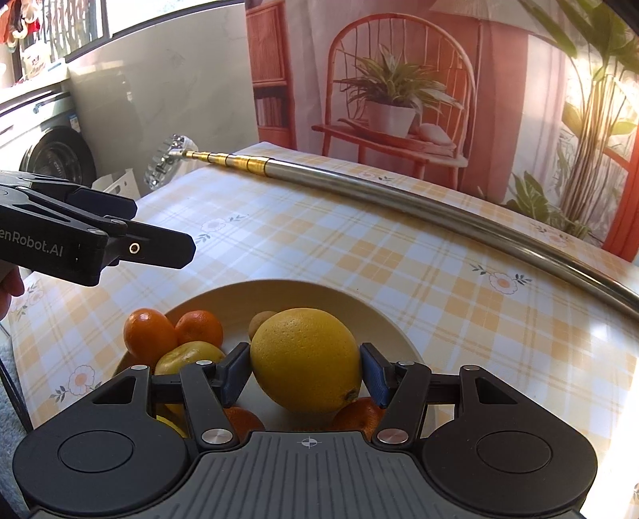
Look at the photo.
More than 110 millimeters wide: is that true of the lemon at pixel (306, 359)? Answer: no
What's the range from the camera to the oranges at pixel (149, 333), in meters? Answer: 0.161 meters
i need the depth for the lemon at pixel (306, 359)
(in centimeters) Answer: 11.4 centimeters
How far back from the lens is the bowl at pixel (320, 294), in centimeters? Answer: 21.1 centimeters
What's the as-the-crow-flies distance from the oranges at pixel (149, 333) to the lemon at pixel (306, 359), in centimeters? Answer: 10.5 centimeters
